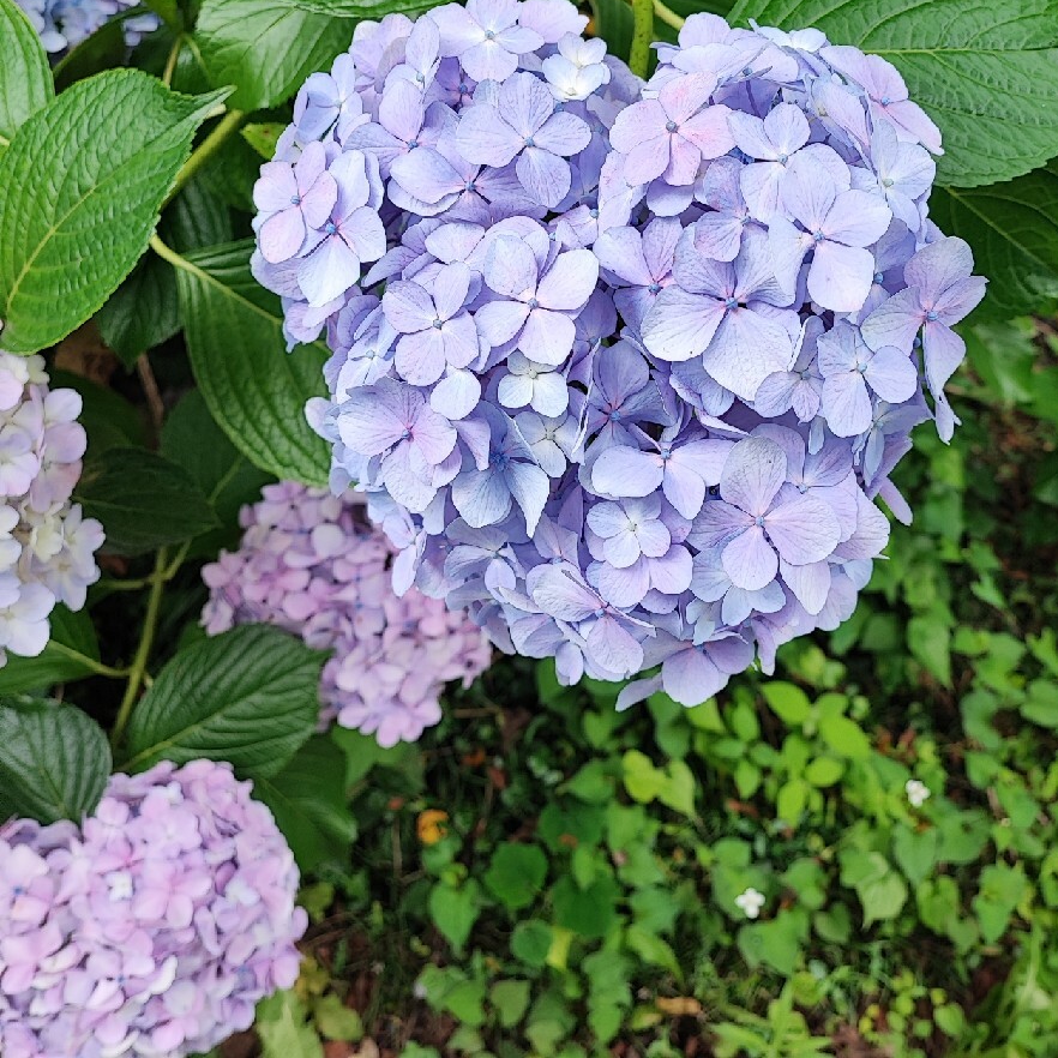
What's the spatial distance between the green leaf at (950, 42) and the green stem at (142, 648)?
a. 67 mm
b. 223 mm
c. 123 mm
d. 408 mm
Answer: d. 408 mm
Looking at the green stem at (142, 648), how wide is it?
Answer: 6 mm.
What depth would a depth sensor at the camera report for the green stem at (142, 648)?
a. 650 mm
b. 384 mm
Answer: a. 650 mm
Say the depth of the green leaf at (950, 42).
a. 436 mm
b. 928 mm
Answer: a. 436 mm
